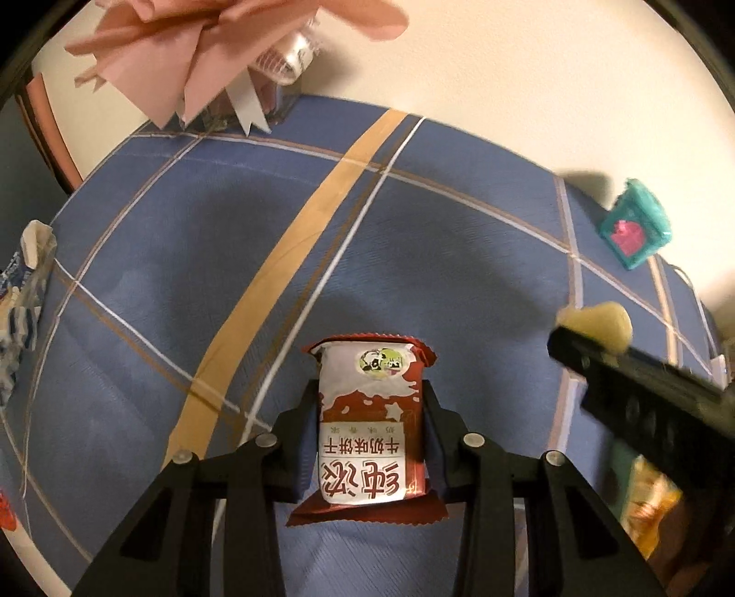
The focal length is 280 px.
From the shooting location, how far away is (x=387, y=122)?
11.03 inches

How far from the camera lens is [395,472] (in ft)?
0.29

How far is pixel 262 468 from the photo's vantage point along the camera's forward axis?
0.07 meters

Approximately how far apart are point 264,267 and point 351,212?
7.9 centimetres

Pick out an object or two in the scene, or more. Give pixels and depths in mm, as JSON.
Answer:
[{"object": "blue checked tablecloth", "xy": [193, 284], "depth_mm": 173}]

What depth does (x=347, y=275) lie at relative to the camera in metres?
0.19

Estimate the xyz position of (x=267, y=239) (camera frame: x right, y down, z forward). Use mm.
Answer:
(-72, -56, 193)

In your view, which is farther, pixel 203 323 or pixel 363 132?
pixel 363 132

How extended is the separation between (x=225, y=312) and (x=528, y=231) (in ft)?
0.86

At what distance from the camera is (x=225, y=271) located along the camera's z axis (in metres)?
0.18

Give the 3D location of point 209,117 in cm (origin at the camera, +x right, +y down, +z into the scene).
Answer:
(-19.3, -24.3, 24.3)

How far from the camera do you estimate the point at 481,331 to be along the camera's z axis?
179 mm

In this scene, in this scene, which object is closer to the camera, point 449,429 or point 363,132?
point 449,429

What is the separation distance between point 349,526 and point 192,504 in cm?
10.6

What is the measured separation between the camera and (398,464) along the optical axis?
8.9 centimetres

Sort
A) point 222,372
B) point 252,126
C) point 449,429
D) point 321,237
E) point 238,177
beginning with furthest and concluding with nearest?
point 252,126 → point 238,177 → point 321,237 → point 222,372 → point 449,429

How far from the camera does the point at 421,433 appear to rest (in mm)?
94

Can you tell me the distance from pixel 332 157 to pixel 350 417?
23.7 cm
